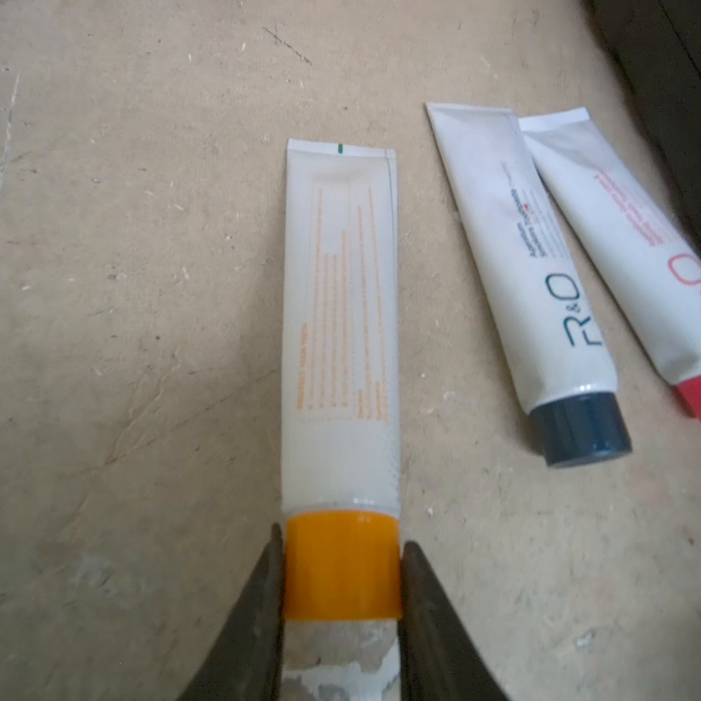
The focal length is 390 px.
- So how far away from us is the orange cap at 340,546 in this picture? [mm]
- 82mm or so.
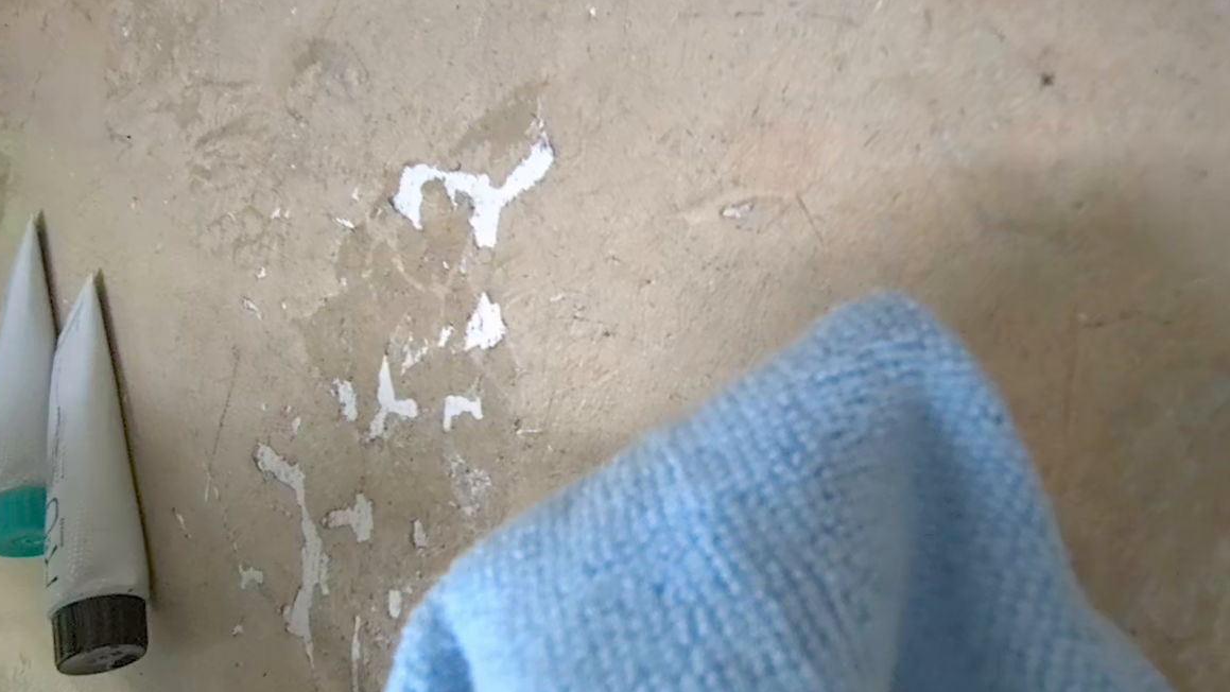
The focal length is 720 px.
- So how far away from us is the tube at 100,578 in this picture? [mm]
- 271mm or so.
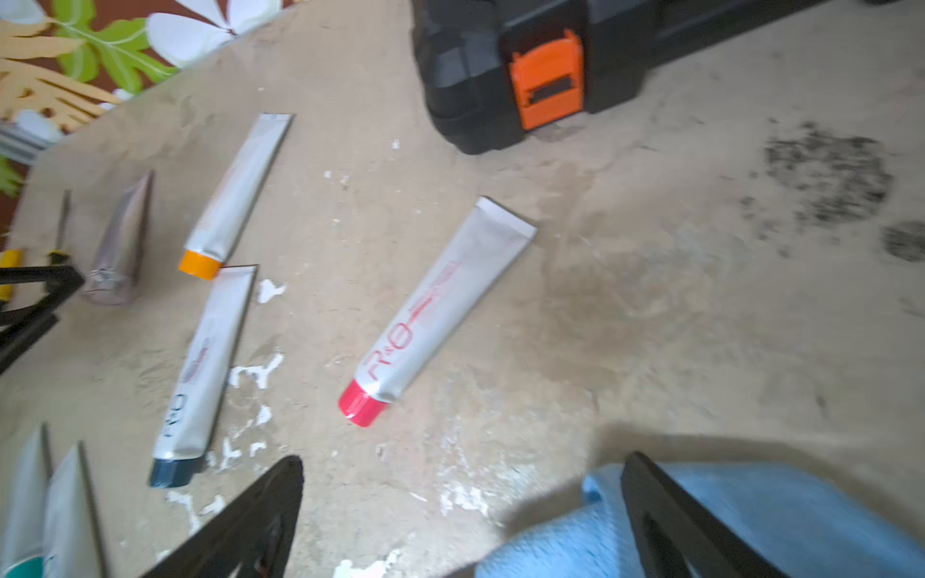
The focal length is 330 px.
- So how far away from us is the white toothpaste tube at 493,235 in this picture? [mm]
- 220mm or so.
